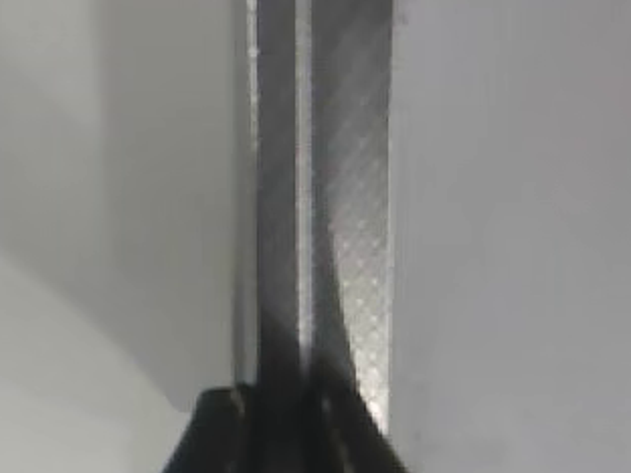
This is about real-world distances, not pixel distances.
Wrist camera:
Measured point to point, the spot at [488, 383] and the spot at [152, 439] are 5 centimetres apart.
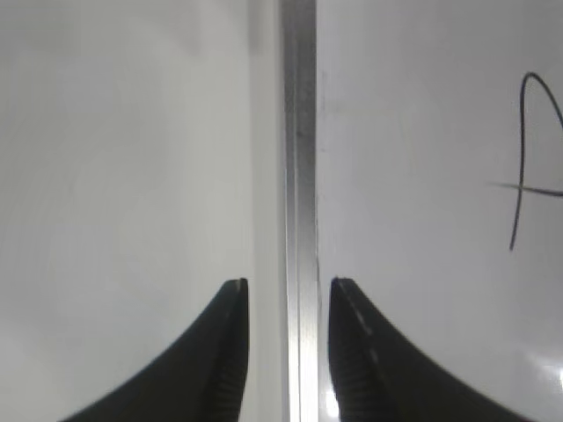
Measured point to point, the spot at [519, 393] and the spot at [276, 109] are 25 centimetres apart.
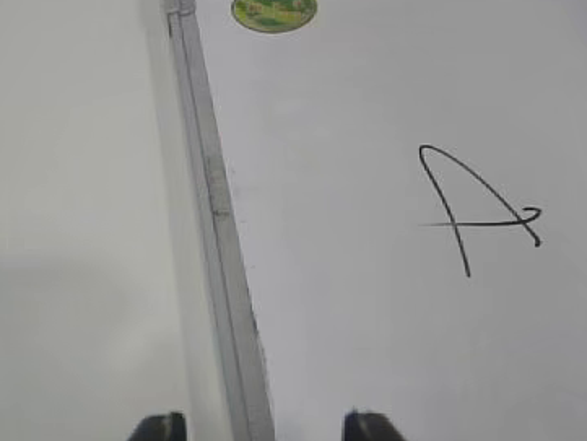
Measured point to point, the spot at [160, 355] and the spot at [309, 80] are 22 centimetres apart.
